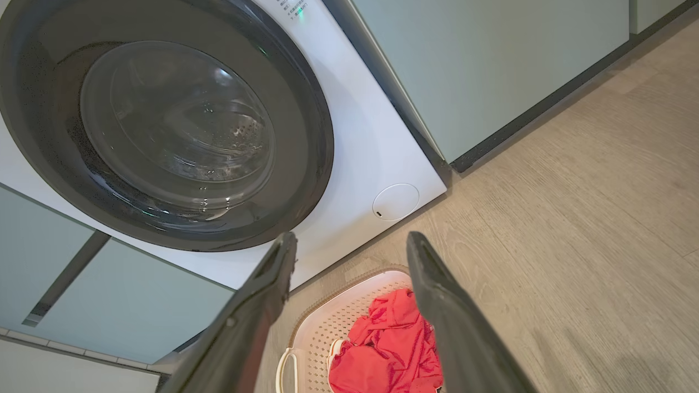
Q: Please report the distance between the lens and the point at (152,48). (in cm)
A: 34.7 cm.
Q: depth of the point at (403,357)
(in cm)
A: 45.3 cm.
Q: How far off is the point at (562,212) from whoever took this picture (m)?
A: 0.483 m.
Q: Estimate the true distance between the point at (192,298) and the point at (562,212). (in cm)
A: 89.4 cm.
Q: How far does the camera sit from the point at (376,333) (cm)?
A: 49.2 cm.
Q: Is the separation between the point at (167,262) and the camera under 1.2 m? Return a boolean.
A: True
